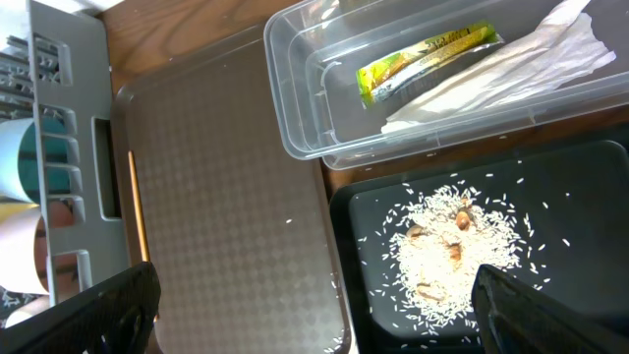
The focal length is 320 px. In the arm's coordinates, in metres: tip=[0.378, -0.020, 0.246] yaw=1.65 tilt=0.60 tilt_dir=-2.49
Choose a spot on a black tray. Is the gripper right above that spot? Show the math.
Black tray: pixel (577, 166)
Going straight down, the gripper lands at: (395, 224)
Gap right in the image ~ 0.156 m
Gap up in the image ~ 0.056 m
Image right, in the arm's axes = (cos(yaw), sin(yaw)) = (cos(1.65), sin(1.65)) = (-0.079, 0.997)
Image up, in the arm's axes = (-sin(yaw), cos(yaw)) = (-0.997, -0.079)
Move = gap right * image right + gap up * image up = 0.156 * (-0.079, 0.997) + 0.056 * (-0.997, -0.079) = (-0.068, 0.151) m
New position = tip + move = (0.378, -0.020) + (-0.068, 0.151) = (0.310, 0.131) m
Length of the move = sqrt((-0.068)**2 + 0.151**2) = 0.166 m
Lined up (within 0.02 m)? 0.166 >= 0.02, so no
